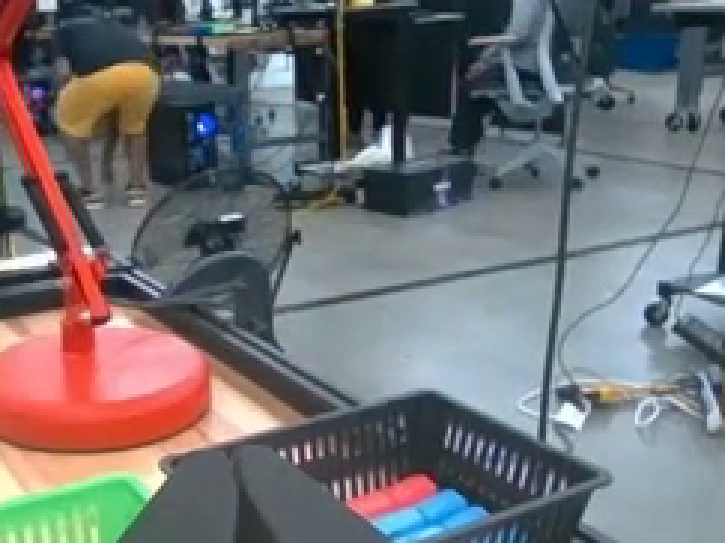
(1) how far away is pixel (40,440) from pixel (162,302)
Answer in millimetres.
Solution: Just about 211 mm.
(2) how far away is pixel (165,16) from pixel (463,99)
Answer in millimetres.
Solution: Just about 1472 mm.
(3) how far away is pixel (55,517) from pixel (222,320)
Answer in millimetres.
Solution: Just about 348 mm.
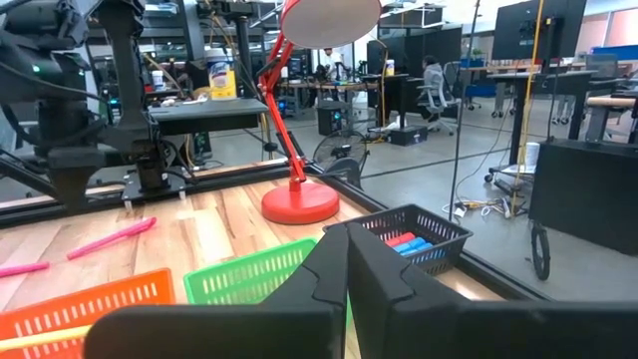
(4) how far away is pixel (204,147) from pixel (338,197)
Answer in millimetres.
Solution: Just about 4352 mm.
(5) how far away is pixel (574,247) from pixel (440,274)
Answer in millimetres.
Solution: Just about 1991 mm.
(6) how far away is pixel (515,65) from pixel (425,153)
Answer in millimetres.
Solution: Just about 1527 mm.
